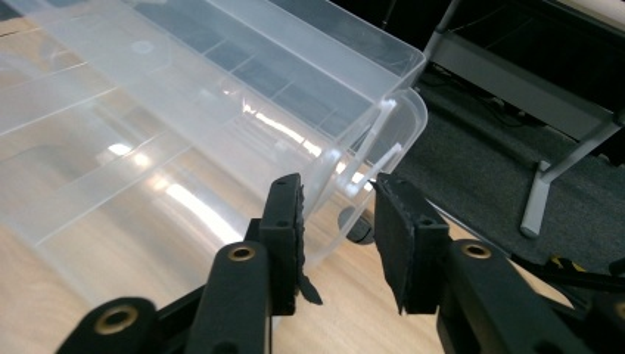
Prompt: What is the distance between the camera and point (556, 143) (feet)?
Response: Close to 5.6 feet.

Prompt: I want to know how far point (497, 230) is from the camera. Give it in feet.
Response: Its depth is about 4.2 feet.

Prompt: What's the spatial distance between point (497, 230) and point (459, 109) (feet)?
Response: Approximately 2.4 feet.

Prompt: How much deeper does point (572, 143) sit in the image than point (565, 120) (feet)?
Response: About 1.4 feet.

Prompt: Which one is more distant from the lens: point (459, 109) or point (493, 213)?
Response: The more distant is point (459, 109).

Prompt: Tell me the distance from the viewpoint to point (543, 233). Give it in feet.
Response: Close to 4.3 feet.

